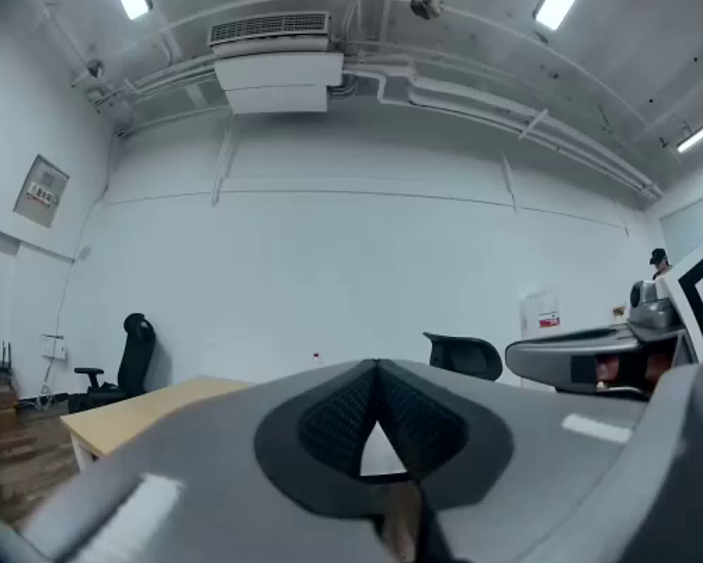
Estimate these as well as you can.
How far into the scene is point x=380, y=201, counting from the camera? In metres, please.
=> Approx. 1.56 m
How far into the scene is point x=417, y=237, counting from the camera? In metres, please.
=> Approx. 1.52 m
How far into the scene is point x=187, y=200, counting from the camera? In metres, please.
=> Approx. 1.53 m
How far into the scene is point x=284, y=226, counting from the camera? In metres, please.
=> Approx. 1.51 m
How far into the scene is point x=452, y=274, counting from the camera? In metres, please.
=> Approx. 1.48 m
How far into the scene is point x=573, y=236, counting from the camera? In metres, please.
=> Approx. 1.58 m
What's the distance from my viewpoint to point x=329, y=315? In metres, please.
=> Approx. 1.41 m
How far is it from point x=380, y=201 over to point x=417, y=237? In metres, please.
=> Approx. 0.41 m
